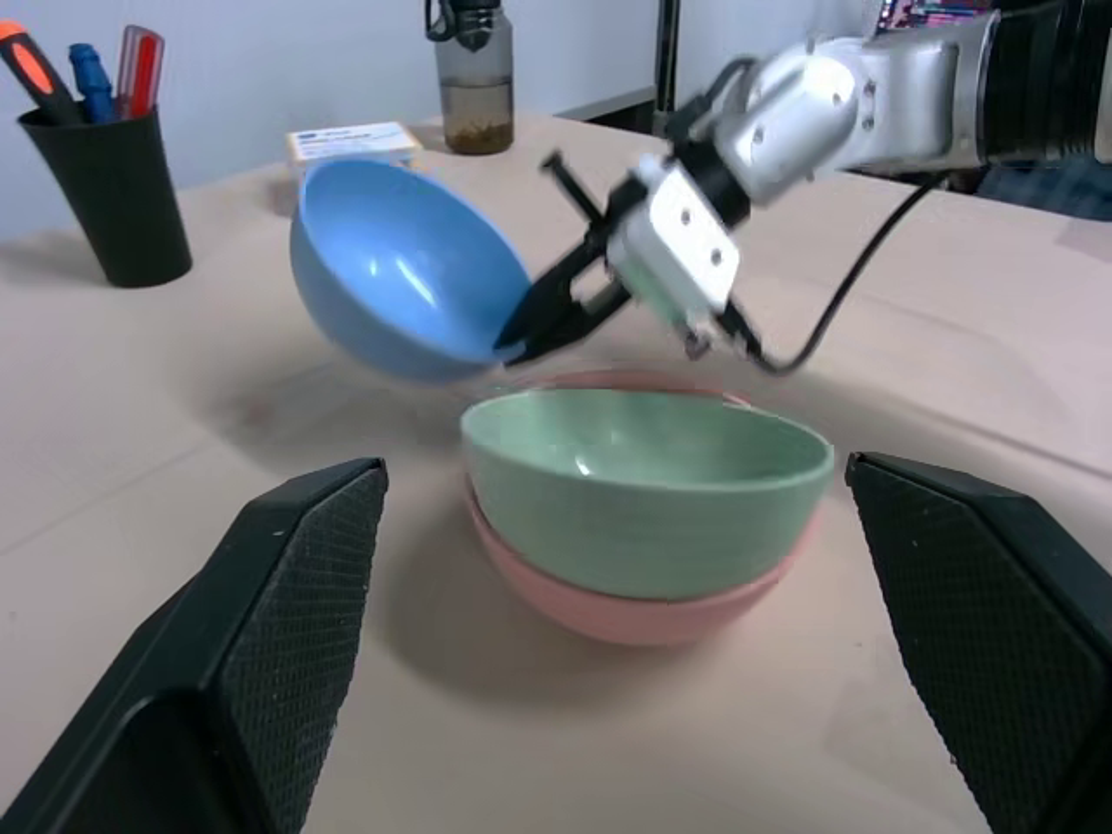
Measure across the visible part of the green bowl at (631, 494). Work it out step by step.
True span ≈ 11.2 cm
Edge pixels: (474, 485), (816, 505)
Span in pixels = √((816 − 474)² + (505 − 485)²) = 343 px
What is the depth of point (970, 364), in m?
0.423
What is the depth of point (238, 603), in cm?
6.2
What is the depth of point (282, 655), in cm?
6.6
